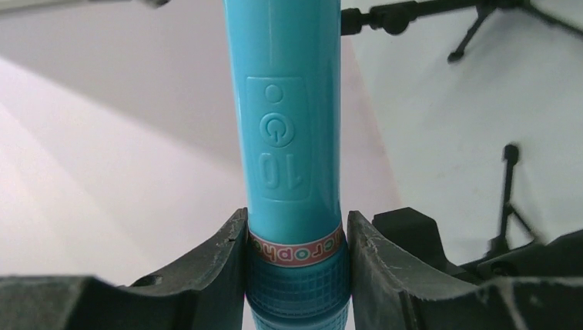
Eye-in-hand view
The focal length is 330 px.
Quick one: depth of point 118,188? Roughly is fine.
Depth: 0.71 m.

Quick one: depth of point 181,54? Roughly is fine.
Depth: 0.79 m.

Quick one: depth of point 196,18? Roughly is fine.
Depth: 0.81 m.

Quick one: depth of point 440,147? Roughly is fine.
Depth: 0.51 m.

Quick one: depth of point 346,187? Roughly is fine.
Depth: 0.74 m.

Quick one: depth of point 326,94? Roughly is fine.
Depth: 0.10 m.

